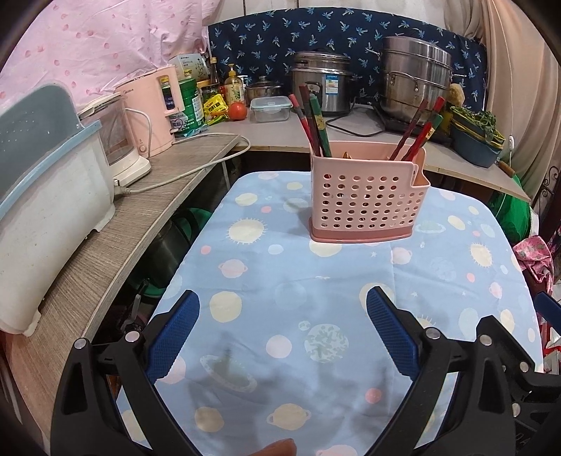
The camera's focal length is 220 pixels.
Q: how far away is the pink perforated utensil holder located at 368,203 from the camera in this shot
Tell me briefly.
A: 29.0 cm.
Q: For this image, determine the depth of the blue planet-print cloth located at 315,280. Answer in a sentence.
A: It's about 29.3 cm away.
Q: The spot at pixel 312,114 or the rice cooker located at 322,82: which one is nearer the camera? Tell me briefly.
A: The spot at pixel 312,114, by the look of it.
Q: The spot at pixel 238,114: how much farther than the spot at pixel 125,316? Tell me briefly.
A: Something like 30.3 cm.
Q: What's the depth of the counter located at 115,225 in this frame? Answer in a sentence.
A: It's 30.8 cm away.
